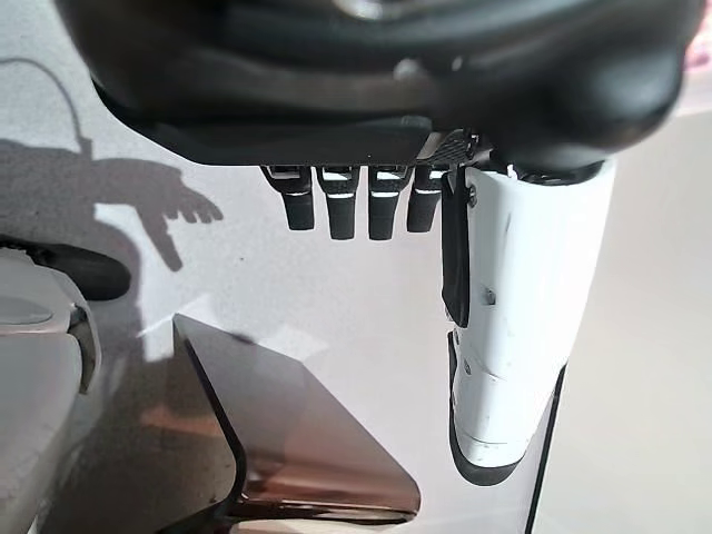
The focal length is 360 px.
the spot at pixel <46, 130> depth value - 48.0 cm
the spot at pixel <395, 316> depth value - 90.5 cm
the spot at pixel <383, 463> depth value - 44.2 cm
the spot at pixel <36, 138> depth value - 47.5 cm
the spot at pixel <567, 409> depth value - 137.9 cm
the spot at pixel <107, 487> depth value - 54.3 cm
